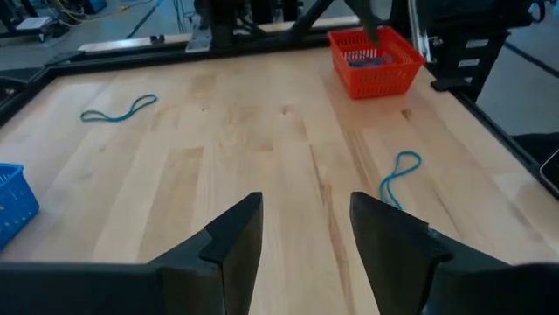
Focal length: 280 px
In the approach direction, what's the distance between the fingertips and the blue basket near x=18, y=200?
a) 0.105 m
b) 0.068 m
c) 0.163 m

c) 0.163 m

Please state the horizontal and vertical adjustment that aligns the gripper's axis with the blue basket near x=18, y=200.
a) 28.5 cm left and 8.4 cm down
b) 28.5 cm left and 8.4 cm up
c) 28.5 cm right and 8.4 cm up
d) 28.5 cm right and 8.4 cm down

a) 28.5 cm left and 8.4 cm down

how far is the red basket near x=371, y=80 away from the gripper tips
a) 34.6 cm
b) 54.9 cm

a) 34.6 cm

